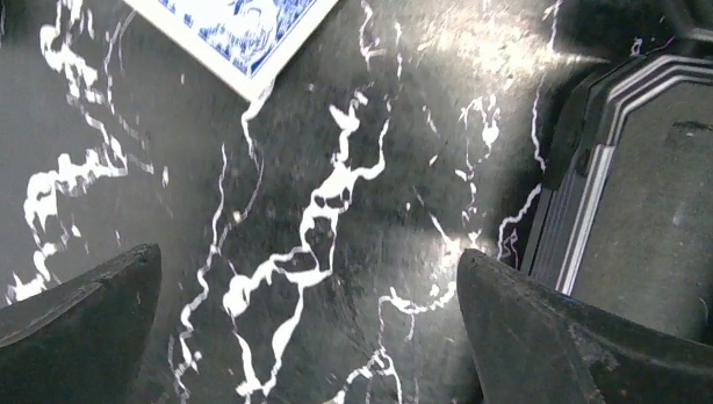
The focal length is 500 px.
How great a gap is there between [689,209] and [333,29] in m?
0.14

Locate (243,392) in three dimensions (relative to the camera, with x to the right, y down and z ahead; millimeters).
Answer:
(-56, 94, 242)

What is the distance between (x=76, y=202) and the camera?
0.745 ft

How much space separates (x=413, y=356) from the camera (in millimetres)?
227

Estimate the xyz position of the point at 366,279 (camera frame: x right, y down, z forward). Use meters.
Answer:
(0.004, 0.034, 0.221)

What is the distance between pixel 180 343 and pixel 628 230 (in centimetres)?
19.6

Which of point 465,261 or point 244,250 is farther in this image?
point 244,250

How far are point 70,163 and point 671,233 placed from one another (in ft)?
0.80

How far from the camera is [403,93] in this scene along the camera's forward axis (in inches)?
7.89

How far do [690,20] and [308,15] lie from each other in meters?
0.11

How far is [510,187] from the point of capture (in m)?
0.20

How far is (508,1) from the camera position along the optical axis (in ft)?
0.62

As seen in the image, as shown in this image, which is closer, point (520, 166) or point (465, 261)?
point (465, 261)

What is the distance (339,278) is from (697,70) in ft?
0.48

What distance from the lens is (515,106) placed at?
198 millimetres

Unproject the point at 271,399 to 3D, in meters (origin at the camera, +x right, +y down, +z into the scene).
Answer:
(-0.042, 0.096, 0.241)

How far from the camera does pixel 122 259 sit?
4.90 inches

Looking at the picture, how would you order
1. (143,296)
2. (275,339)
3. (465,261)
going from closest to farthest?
1. (143,296)
2. (465,261)
3. (275,339)

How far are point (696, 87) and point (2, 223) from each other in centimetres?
28.6

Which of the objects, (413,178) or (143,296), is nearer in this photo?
(143,296)

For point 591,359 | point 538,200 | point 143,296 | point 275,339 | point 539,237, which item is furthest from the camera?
point 275,339

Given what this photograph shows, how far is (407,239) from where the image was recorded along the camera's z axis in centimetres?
21.5

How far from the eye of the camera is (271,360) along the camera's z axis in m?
0.24
